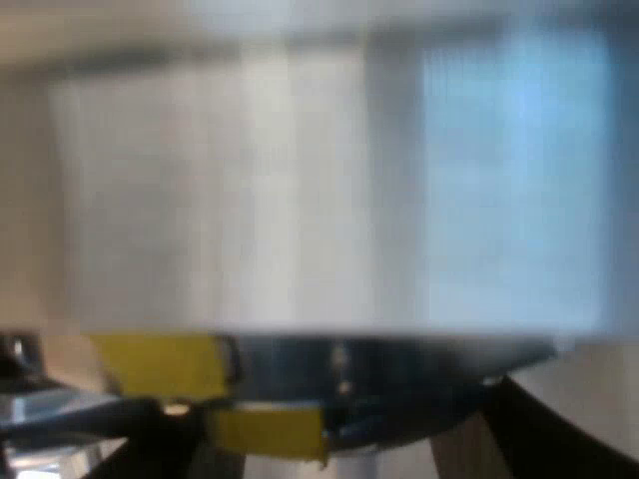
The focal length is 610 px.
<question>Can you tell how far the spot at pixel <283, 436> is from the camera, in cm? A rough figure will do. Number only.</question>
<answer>10</answer>
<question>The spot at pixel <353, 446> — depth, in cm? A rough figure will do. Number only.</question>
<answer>11</answer>
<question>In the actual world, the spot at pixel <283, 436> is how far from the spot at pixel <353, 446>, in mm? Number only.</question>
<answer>12</answer>
